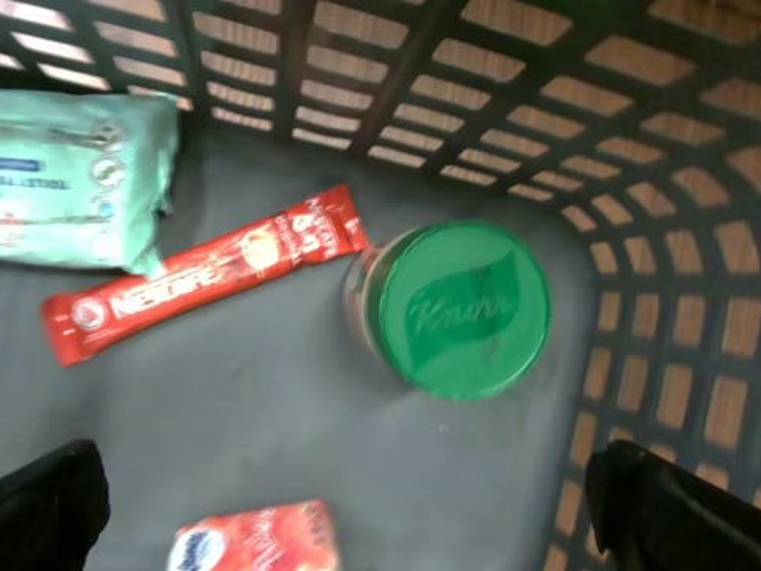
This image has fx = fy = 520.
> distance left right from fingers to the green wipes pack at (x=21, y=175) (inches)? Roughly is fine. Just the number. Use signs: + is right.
-5
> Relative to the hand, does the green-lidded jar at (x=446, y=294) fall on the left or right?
right
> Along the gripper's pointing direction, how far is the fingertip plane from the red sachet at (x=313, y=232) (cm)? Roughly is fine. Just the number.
16
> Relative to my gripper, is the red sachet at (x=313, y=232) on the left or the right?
left
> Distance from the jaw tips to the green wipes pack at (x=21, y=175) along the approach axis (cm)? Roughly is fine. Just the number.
13
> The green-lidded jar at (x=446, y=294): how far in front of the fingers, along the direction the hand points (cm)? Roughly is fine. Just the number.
9
